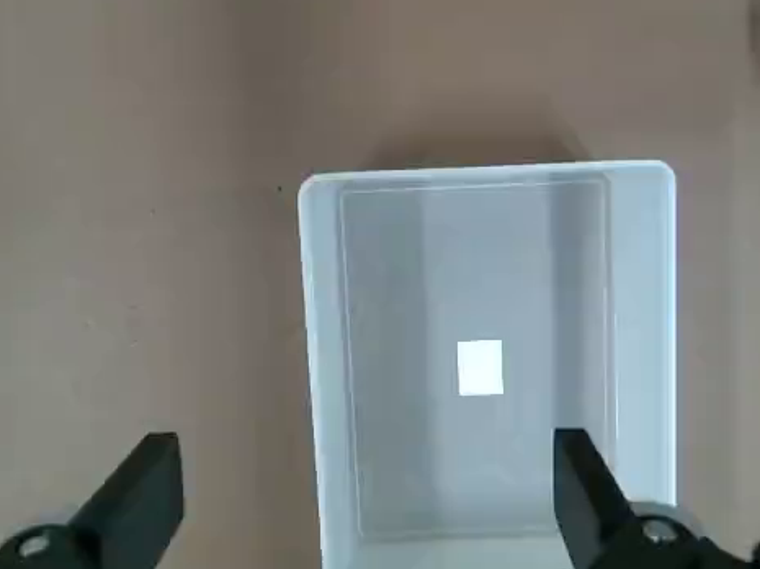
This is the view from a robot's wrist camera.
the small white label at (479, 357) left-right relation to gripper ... Right.
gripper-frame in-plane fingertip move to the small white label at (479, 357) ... Right 65 mm, down 103 mm.
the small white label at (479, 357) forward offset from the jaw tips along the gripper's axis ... 345 mm.
